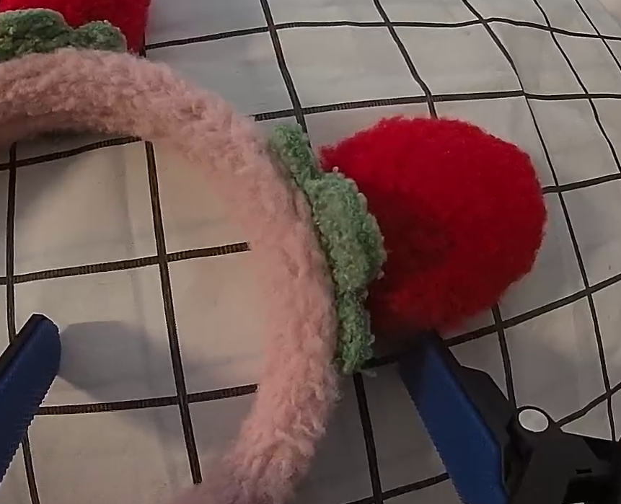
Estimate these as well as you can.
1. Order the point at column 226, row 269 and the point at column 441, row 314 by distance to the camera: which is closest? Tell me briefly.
Closer: the point at column 441, row 314
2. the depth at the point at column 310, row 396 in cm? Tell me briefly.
Around 8.6 centimetres.
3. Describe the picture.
A fuzzy pink headband decorated with red, strawberry-like puffs and green leafy trim lies on a checked cloth, with a gripper's blue jaws close by.
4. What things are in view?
A fuzzy pink headband with red fluffy strawberry-like shapes and green trim, a white cloth with dark lines, and blue-and-black gripper jaws.
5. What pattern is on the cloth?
Dark grid lines on white
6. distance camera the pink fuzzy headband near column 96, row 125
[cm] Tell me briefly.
Maybe 11.0 centimetres.
